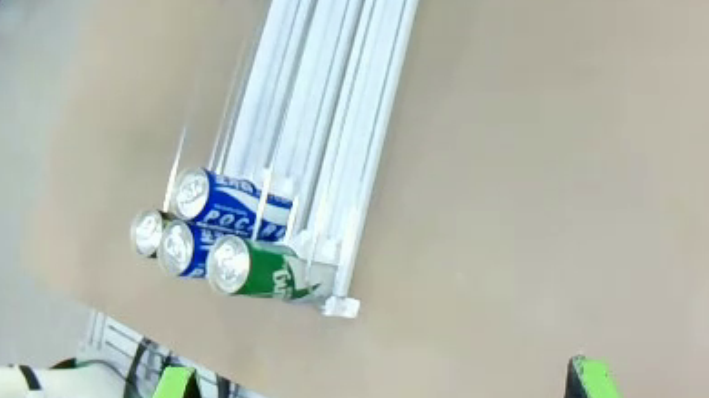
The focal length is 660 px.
Vertical direction of the green can seen at (255, 269) from the Pepsi can seen at (209, 199) in the frame: down
Along the image's vertical axis, the Pepsi can seen at (209, 199) is displaced from the rack seen at (315, 84) in this direction: down.
the way the Pepsi can seen at (209, 199) has to move sideways to be horizontally centred in the shot: right.
